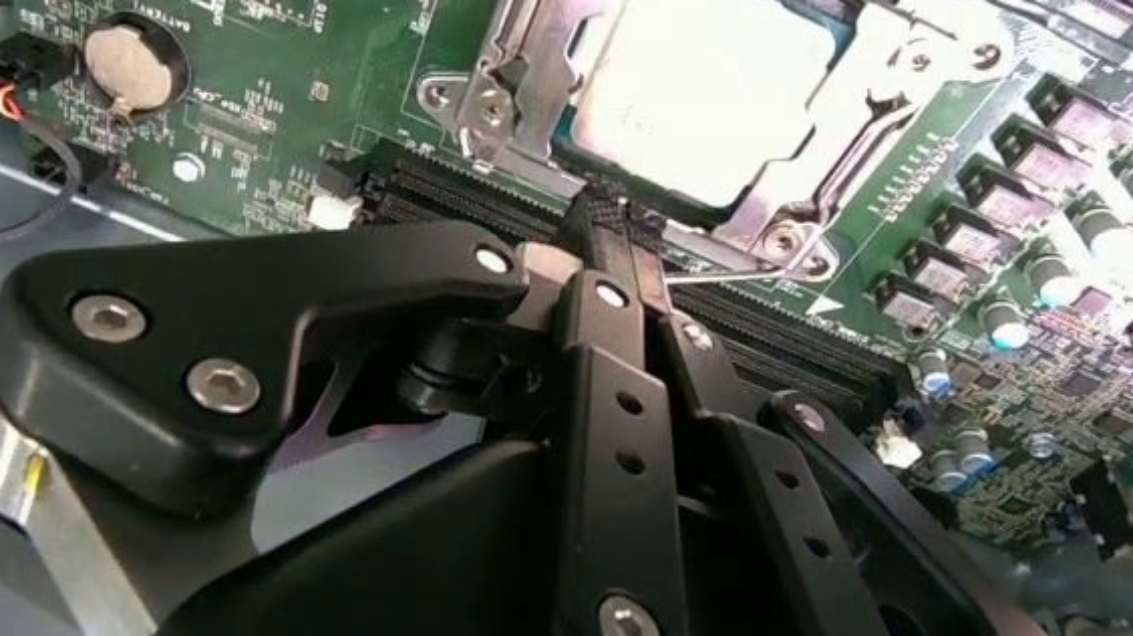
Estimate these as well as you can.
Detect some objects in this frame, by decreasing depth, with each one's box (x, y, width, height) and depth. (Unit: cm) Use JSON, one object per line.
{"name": "silver capacitor", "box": [932, 451, 38, 42], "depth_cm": 20.9}
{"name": "silver capacitor", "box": [954, 429, 42, 48], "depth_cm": 20.4}
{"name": "black RAM slot", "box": [328, 145, 582, 286], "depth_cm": 20.1}
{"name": "black cable connector", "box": [28, 141, 89, 52], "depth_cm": 19.2}
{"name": "silver capacitor", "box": [916, 348, 38, 48], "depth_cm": 19.0}
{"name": "silver capacitor", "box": [982, 300, 48, 52], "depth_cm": 17.7}
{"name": "silver capacitor", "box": [1026, 254, 59, 56], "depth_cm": 16.8}
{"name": "silver capacitor", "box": [1073, 207, 56, 57], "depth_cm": 16.0}

